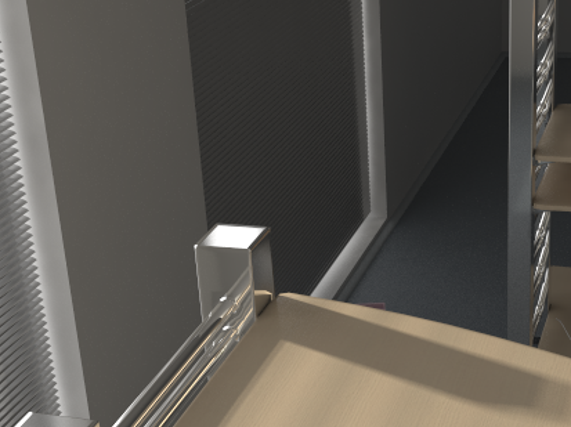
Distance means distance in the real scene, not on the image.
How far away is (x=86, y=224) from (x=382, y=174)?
9.23 feet

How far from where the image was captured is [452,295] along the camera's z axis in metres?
4.91

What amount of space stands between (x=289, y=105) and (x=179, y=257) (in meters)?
1.20

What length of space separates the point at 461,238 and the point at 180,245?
7.60 ft

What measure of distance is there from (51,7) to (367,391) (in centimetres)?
162

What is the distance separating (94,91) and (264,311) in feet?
4.90

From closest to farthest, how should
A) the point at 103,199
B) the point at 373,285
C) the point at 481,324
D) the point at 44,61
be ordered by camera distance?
1. the point at 44,61
2. the point at 103,199
3. the point at 481,324
4. the point at 373,285

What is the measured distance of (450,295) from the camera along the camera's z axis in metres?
4.91

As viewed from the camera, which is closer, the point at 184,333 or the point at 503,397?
the point at 503,397

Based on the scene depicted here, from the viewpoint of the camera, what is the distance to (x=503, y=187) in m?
6.00

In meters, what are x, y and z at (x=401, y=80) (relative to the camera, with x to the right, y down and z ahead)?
(0.54, -0.61, 5.70)

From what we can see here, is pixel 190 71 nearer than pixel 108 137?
No

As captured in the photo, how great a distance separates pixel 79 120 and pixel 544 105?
6.17 ft

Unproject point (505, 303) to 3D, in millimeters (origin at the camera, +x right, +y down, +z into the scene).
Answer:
(862, 354, 4805)

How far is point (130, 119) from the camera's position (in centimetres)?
306

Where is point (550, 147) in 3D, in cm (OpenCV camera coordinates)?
(81, -20, 379)

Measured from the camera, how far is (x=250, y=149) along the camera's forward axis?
407cm

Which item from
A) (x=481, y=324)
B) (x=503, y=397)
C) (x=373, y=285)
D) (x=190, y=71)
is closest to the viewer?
(x=503, y=397)

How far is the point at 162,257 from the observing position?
3280mm

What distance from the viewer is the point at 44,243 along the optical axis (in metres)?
2.78

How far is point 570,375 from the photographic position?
4.26ft

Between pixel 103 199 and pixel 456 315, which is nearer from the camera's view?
pixel 103 199

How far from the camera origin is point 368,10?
207 inches
